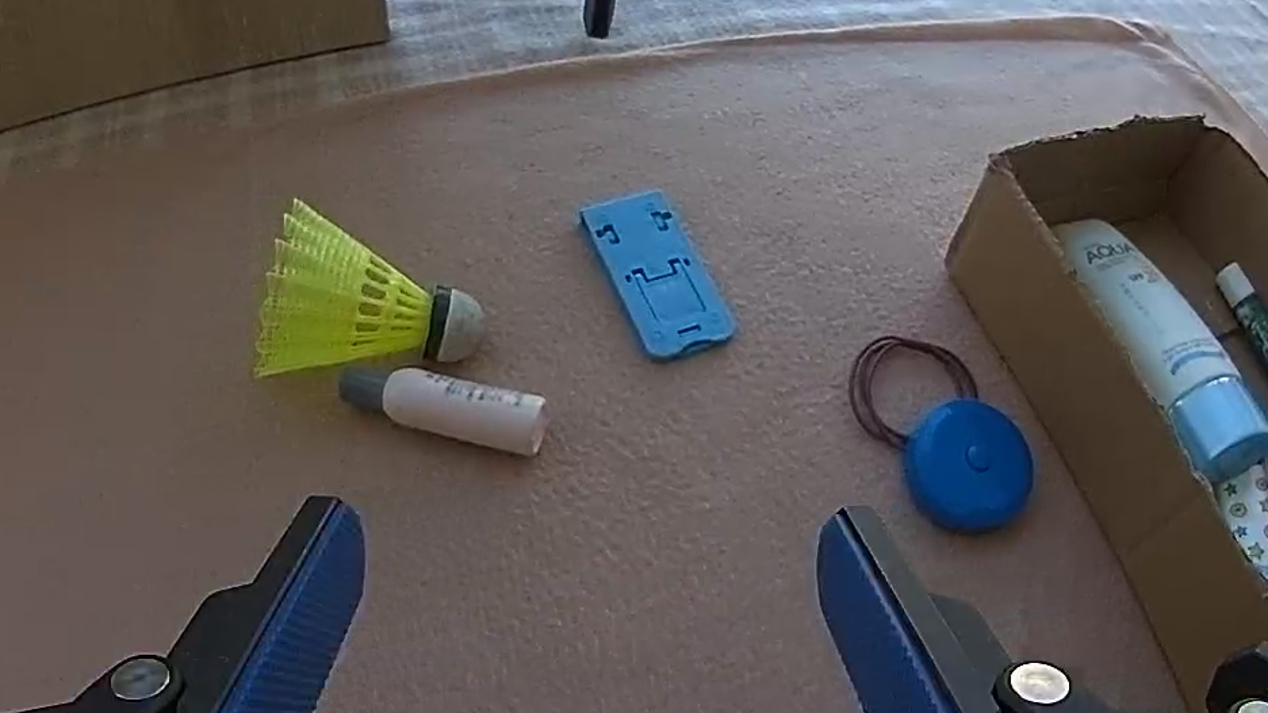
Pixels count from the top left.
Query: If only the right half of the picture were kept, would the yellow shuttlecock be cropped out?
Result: yes
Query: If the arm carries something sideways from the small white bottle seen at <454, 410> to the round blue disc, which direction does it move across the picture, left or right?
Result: right
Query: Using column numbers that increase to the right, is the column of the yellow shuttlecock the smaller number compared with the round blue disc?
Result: yes
